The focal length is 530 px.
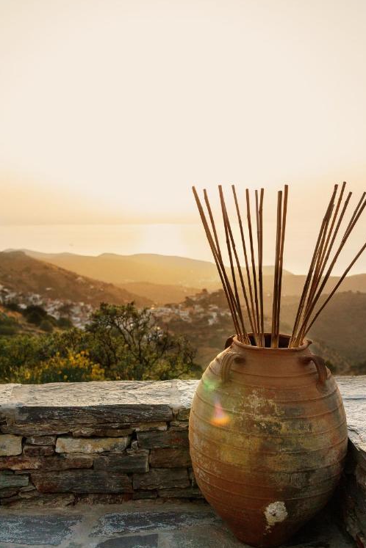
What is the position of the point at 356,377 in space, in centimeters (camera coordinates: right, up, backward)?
(102, -61, -312)

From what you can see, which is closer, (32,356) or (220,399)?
(220,399)

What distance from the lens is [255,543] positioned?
209cm

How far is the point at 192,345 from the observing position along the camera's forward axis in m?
5.60

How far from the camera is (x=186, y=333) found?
6.38 metres

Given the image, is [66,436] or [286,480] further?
[66,436]

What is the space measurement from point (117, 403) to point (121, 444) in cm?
19

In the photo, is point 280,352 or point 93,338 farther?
point 93,338

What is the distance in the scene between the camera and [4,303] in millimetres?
10972

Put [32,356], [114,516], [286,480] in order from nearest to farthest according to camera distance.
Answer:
[286,480]
[114,516]
[32,356]

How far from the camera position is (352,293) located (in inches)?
315

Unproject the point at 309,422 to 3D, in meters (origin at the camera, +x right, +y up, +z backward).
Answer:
(0.46, -0.54, -1.92)

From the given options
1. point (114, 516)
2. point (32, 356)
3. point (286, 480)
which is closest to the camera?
point (286, 480)

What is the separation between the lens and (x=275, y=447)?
1.88m

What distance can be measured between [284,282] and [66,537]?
1.40 m

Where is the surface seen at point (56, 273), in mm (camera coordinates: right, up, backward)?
(-3005, 16, -12576)

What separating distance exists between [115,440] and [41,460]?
36cm

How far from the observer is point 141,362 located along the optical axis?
514 centimetres

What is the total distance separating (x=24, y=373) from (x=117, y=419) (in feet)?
5.92

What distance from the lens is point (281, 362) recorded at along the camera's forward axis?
199 cm

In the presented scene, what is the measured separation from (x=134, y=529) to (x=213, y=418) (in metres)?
0.70

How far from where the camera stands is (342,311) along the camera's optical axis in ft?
24.8

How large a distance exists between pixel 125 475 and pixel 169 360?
9.08ft
